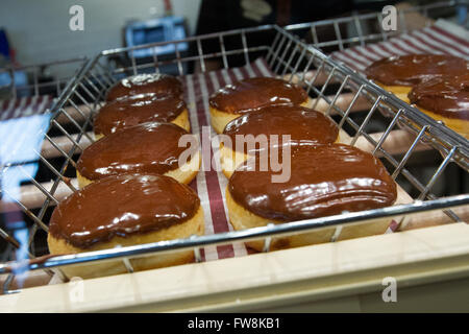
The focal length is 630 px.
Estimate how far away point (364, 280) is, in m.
0.299
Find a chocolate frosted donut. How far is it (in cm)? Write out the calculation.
Pixel: (312, 191)
Edges: (226, 201), (393, 181)
Size in pixels = sqrt((393 - 226)^2 + (201 - 181)^2) = 168 px
True size: about 9.0 cm
Distance from the camera = focal length * true size / size in pixels = 630 * 9.0 / 168 = 33.8 cm
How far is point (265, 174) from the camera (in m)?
0.352
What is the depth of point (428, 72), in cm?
49.8
